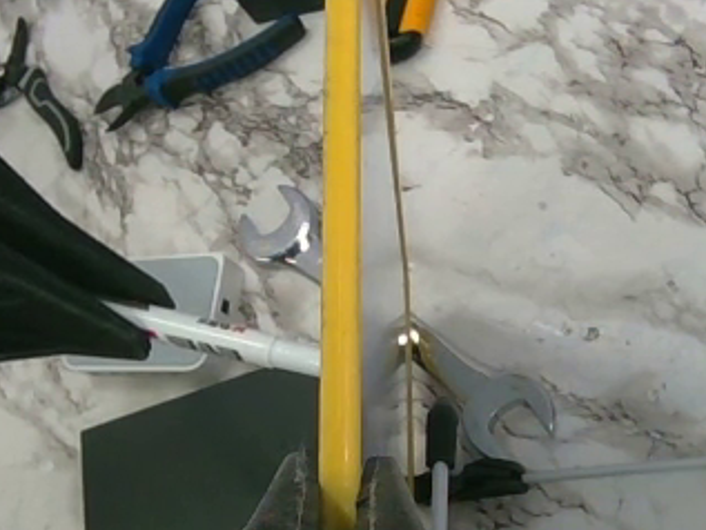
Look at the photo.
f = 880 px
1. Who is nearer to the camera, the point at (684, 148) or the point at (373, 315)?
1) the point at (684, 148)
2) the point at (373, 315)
2)
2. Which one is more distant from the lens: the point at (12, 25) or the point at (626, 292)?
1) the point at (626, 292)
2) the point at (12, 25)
2)
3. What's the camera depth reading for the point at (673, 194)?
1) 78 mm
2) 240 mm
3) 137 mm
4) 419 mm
4)
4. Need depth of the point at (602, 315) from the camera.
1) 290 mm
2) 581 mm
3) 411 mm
3)
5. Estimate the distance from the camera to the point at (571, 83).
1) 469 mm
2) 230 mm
1)
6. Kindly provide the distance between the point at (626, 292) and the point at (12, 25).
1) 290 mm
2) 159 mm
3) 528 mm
3)
